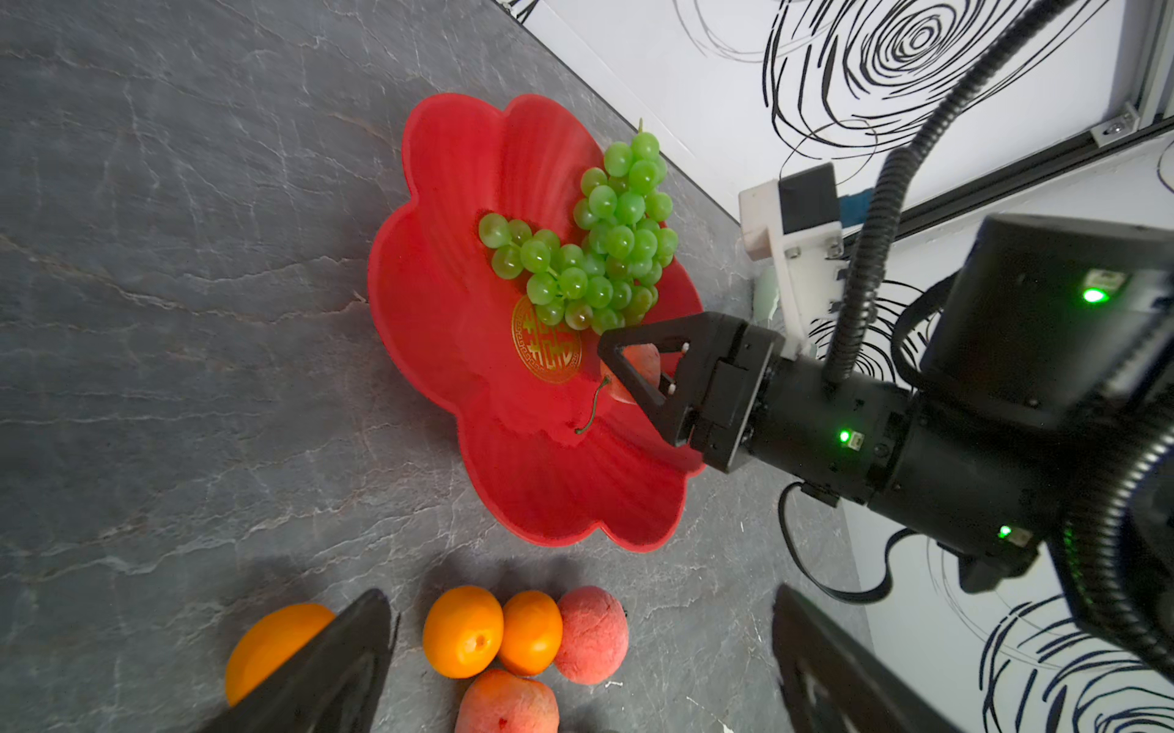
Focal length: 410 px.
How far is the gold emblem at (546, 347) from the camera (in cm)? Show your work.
Physical size ≈ 5.6 cm
Edges: (511, 323), (578, 369)
Size in pixels = sqrt((578 - 511)^2 + (369 - 323)^2) = 81 px
Distance = focal length * physical size / size in pixels = 410 * 5.6 / 81 = 28.3 cm
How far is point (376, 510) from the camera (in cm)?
17.9
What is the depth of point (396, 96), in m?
0.238
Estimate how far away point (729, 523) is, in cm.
38.3
